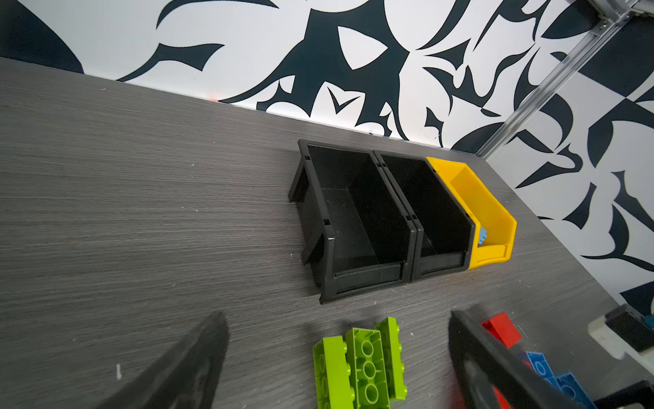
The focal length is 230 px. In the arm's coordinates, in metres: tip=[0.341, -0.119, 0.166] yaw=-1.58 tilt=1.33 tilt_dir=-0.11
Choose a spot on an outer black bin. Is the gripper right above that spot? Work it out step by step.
Outer black bin: pixel (355, 219)
Going straight down, the gripper lands at: (266, 396)
Error right in the picture ≈ 0.092 m
Error up in the picture ≈ 0.209 m
Picture right, in the arm's axes = (cos(yaw), sin(yaw)) = (cos(-1.58), sin(-1.58)) = (-0.009, -1.000)
Picture up, in the arm's axes = (-sin(yaw), cos(yaw)) = (1.000, -0.009)
Move = error right × picture right + error up × picture up = 0.092 × (-0.009, -1.000) + 0.209 × (1.000, -0.009) = (0.208, -0.094) m
New position = tip + move = (0.341, -0.119) + (0.208, -0.094) = (0.549, -0.213) m
Length of the move = √(0.208² + (-0.094)²) = 0.228 m
Lined up (within 0.02 m)? 0.228 ≥ 0.02, so no
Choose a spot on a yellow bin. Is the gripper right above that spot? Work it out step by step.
Yellow bin: pixel (489, 215)
Going straight down, the gripper lands at: (266, 396)
Error right in the picture ≈ 0.335 m
Error up in the picture ≈ 0.249 m
Picture right, in the arm's axes = (cos(yaw), sin(yaw)) = (cos(-1.58), sin(-1.58)) = (-0.009, -1.000)
Picture up, in the arm's axes = (-sin(yaw), cos(yaw)) = (1.000, -0.009)
Move = error right × picture right + error up × picture up = 0.335 × (-0.009, -1.000) + 0.249 × (1.000, -0.009) = (0.246, -0.337) m
New position = tip + move = (0.341, -0.119) + (0.246, -0.337) = (0.587, -0.456) m
Length of the move = √(0.246² + (-0.337)²) = 0.417 m
Lined up (within 0.02 m)? 0.417 ≥ 0.02, so no
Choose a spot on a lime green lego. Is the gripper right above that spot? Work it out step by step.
Lime green lego: pixel (387, 327)
Going straight down, the gripper lands at: (266, 396)
Error right in the picture ≈ 0.107 m
Error up in the picture ≈ 0.055 m
Picture right, in the arm's axes = (cos(yaw), sin(yaw)) = (cos(-1.58), sin(-1.58)) = (-0.009, -1.000)
Picture up, in the arm's axes = (-sin(yaw), cos(yaw)) = (1.000, -0.009)
Move = error right × picture right + error up × picture up = 0.107 × (-0.009, -1.000) + 0.055 × (1.000, -0.009) = (0.054, -0.107) m
New position = tip + move = (0.341, -0.119) + (0.054, -0.107) = (0.395, -0.226) m
Length of the move = √(0.054² + (-0.107)²) = 0.120 m
Lined up (within 0.02 m)? 0.120 ≥ 0.02, so no
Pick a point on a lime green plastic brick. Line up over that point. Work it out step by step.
Lime green plastic brick: pixel (364, 354)
Going straight down, the gripper lands at: (266, 396)
Error right in the picture ≈ 0.082 m
Error up in the picture ≈ 0.031 m
Picture right, in the arm's axes = (cos(yaw), sin(yaw)) = (cos(-1.58), sin(-1.58)) = (-0.009, -1.000)
Picture up, in the arm's axes = (-sin(yaw), cos(yaw)) = (1.000, -0.009)
Move = error right × picture right + error up × picture up = 0.082 × (-0.009, -1.000) + 0.031 × (1.000, -0.009) = (0.030, -0.082) m
New position = tip + move = (0.341, -0.119) + (0.030, -0.082) = (0.371, -0.201) m
Length of the move = √(0.030² + (-0.082)²) = 0.087 m
Lined up before moving (within 0.02 m)? 0.087 ≥ 0.02, so no
